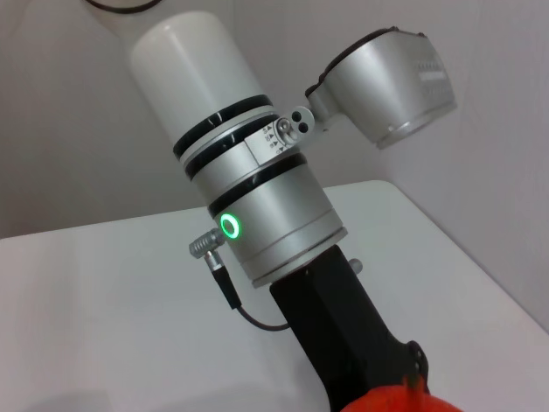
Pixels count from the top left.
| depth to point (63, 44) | 133.5 centimeters |
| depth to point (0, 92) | 139.5 centimeters |
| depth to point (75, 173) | 156.3 centimeters |
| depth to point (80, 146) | 151.2 centimeters |
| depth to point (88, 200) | 162.3 centimeters |
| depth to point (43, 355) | 54.1 centimeters |
